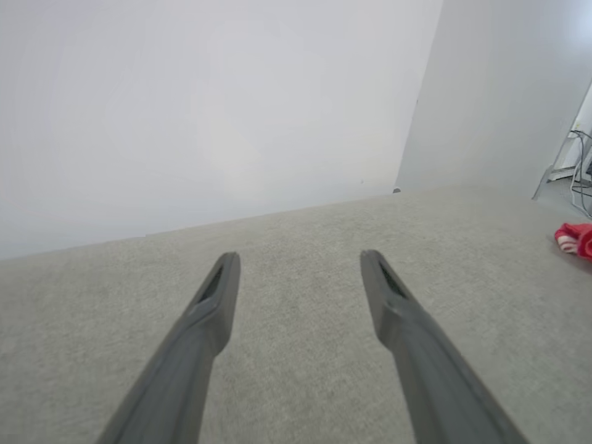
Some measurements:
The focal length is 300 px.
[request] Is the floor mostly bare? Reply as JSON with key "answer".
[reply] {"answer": "yes"}
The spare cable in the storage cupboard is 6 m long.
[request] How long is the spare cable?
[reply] 6 m
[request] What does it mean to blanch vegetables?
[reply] Boil briefly, then chill in ice water
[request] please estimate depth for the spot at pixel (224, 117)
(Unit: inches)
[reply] 17.6 inches.
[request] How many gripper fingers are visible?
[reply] Two fingers
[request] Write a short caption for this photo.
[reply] A gripper's dark fingers reach over a plain grey floor beside pale walls, with a red item at the right.
